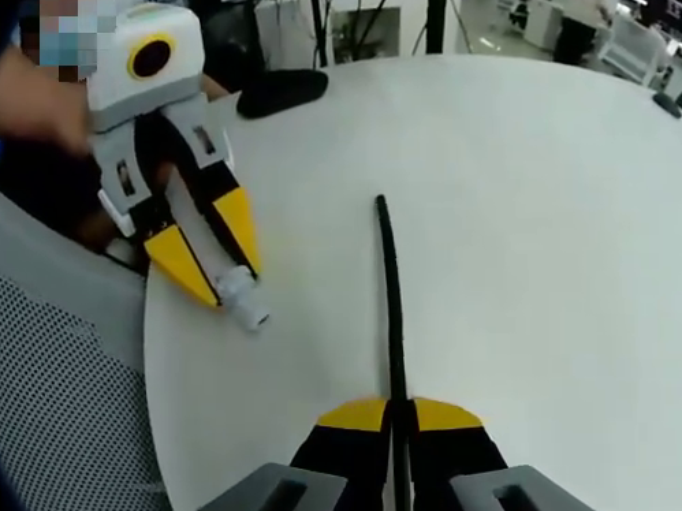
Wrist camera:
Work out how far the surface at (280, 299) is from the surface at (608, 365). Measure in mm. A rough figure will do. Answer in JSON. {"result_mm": 192}
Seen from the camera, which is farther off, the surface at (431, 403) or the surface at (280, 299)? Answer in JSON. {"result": "surface at (280, 299)"}
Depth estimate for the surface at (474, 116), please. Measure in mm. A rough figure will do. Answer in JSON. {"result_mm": 228}
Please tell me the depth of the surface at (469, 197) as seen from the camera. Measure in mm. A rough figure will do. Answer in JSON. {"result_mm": 176}
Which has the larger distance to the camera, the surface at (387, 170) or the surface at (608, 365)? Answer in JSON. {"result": "surface at (387, 170)"}
